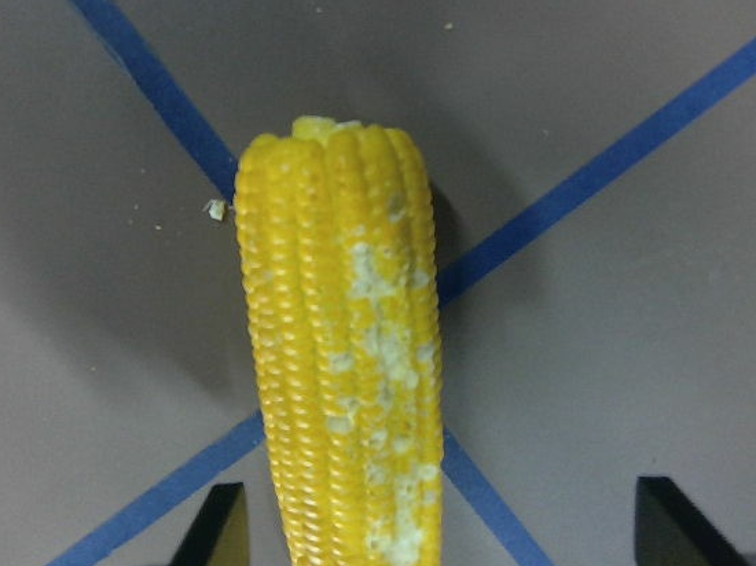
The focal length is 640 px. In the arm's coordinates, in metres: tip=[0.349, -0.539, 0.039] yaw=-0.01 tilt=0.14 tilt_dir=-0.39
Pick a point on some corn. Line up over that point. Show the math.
Corn: at (342, 371)
Where the gripper would land: (428, 473)
Offset right in the picture ≈ -0.022 m
Offset up in the picture ≈ 0.033 m
Picture right, in the arm's axes = (cos(yaw), sin(yaw)) = (cos(-0.01), sin(-0.01)) = (1.000, -0.010)
Picture up, in the arm's axes = (-sin(yaw), cos(yaw)) = (0.010, 1.000)
Move = offset right × picture right + offset up × picture up = -0.022 × (1.000, -0.010) + 0.033 × (0.010, 1.000) = (-0.022, 0.033) m
New position = tip + move = (0.349, -0.539) + (-0.022, 0.033) = (0.327, -0.506) m
Distance to move = √((-0.022)² + 0.033²) = 0.040 m
Lined up already (within 0.02 m)? 0.040 ≥ 0.02, so no
